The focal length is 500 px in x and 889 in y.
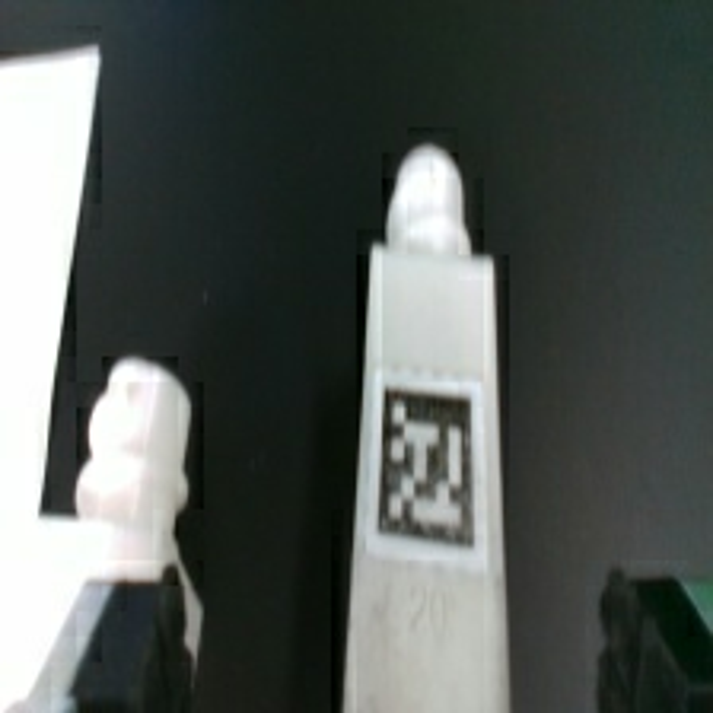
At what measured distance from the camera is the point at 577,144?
6.57 inches

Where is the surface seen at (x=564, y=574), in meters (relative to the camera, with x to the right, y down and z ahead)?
(0.051, 0.032, 0.127)

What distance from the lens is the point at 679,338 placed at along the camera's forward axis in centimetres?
14.6

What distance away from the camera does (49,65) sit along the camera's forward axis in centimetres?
17.5

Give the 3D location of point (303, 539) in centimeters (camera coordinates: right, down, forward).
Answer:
(-1.5, 2.7, 13.0)

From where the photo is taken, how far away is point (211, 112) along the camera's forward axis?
0.169 m

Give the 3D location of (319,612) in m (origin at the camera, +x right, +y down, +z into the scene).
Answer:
(-0.010, 0.036, 0.124)

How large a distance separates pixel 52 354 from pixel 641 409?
16.6cm

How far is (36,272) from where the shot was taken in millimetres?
152

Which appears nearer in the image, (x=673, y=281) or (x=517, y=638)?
(x=517, y=638)

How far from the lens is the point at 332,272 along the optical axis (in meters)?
0.152

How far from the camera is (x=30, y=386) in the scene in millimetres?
141

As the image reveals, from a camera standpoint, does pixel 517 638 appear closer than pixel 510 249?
Yes

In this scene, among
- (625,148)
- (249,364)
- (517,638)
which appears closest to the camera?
(517,638)

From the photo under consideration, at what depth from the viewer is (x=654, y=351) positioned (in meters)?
0.145

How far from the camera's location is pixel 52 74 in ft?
0.571

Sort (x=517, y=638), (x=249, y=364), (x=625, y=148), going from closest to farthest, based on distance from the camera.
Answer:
(x=517, y=638)
(x=249, y=364)
(x=625, y=148)

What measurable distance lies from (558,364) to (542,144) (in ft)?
0.154

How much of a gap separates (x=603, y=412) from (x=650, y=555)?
24 millimetres

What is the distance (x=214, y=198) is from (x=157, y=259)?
0.020 meters

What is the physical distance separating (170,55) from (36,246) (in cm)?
5.6

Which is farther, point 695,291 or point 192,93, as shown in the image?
point 192,93
